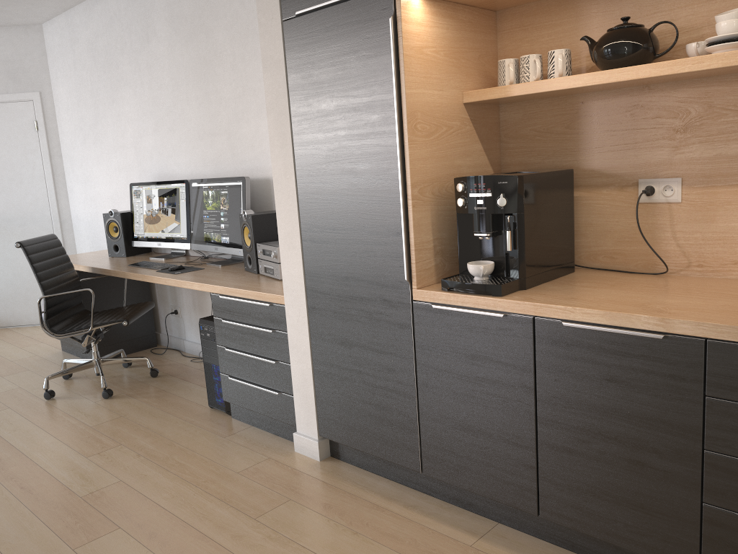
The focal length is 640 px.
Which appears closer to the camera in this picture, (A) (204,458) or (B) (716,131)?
(B) (716,131)

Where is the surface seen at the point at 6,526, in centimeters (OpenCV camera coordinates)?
(-144, 99, 253)

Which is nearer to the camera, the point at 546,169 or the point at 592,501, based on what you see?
the point at 592,501

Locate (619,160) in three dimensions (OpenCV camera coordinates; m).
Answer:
(0.91, -0.42, 2.33)

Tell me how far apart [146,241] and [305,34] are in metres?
2.58

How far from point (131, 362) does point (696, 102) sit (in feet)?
12.7

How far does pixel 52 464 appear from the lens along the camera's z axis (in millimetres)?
3066

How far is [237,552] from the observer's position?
2.25 meters

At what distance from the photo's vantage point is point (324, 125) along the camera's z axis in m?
2.51

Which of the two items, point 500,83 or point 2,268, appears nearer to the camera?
point 500,83

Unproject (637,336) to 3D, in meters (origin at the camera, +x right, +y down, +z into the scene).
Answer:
(0.75, 0.17, 1.79)

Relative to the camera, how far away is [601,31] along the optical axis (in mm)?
2295

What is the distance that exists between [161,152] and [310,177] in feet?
7.77

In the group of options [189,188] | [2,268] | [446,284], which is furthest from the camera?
[2,268]

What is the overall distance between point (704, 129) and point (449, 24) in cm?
96

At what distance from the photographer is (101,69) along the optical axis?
5.00 m

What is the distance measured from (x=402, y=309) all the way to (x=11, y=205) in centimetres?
494

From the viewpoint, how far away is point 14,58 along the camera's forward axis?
566 cm

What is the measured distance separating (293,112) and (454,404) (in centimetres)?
133

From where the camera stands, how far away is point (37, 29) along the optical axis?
562 cm

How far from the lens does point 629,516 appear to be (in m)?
1.91

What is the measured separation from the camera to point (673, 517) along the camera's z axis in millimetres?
1811

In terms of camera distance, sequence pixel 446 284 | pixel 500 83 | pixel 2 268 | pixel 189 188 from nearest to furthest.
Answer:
1. pixel 446 284
2. pixel 500 83
3. pixel 189 188
4. pixel 2 268
